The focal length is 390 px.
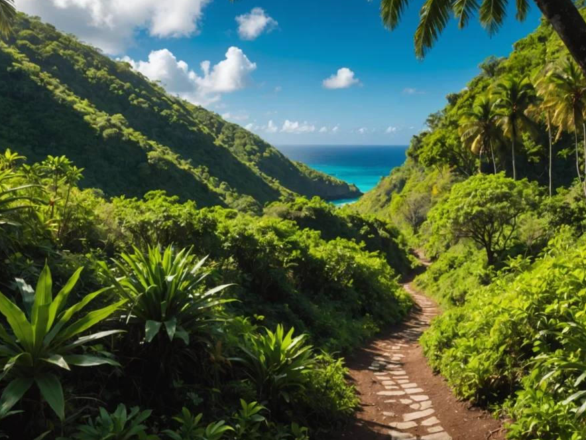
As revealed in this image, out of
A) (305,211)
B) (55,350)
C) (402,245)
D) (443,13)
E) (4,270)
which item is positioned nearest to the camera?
(55,350)

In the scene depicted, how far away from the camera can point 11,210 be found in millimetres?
3751

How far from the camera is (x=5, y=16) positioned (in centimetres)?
904

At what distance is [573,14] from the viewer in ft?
12.0

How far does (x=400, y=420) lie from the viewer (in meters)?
4.77

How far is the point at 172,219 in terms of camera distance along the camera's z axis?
24.4 ft

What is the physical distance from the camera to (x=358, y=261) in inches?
533

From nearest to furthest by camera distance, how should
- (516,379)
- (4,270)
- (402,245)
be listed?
(4,270) < (516,379) < (402,245)

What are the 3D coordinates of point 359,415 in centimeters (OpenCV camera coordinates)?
(86, 249, 492)

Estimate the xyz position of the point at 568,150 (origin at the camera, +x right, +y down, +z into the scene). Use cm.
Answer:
(1840, -460, 2515)

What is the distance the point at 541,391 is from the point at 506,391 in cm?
102

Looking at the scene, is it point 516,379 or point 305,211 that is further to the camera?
point 305,211

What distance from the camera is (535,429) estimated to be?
3.48 m

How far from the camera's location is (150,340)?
130 inches

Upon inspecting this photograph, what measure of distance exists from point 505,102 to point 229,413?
83.0 feet

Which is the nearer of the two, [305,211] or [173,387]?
[173,387]

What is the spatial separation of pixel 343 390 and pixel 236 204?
3710 centimetres

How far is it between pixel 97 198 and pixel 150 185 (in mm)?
34367

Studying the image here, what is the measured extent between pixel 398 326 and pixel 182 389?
9.72 m

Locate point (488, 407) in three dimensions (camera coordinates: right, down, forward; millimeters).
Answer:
(2320, 2219, 4507)

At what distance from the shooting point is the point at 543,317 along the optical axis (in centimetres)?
448

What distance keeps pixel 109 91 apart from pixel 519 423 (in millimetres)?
70783

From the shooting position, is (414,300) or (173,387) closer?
(173,387)
